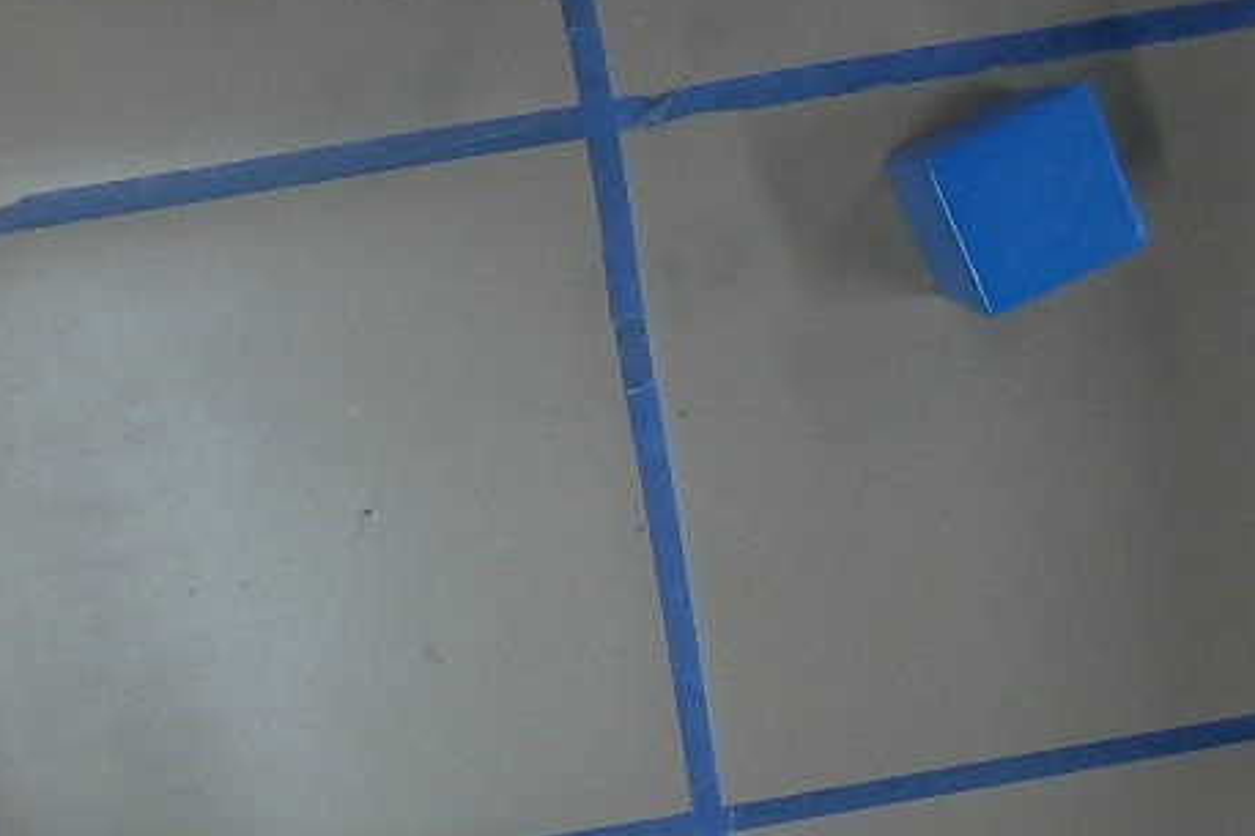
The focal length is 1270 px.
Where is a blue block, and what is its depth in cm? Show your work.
Location: (1017, 195)
Edge pixels: (920, 244), (1116, 157)
Apparent span = √((1116 − 920)² + (244 − 157)²) = 214 px
Real span ≈ 5.9 cm
Distance = focal length × real span ÷ apparent span = 1270 × 5.9 ÷ 214 = 35.0 cm
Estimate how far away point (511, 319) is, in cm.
39.8
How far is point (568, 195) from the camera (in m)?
0.390
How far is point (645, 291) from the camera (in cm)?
39.8
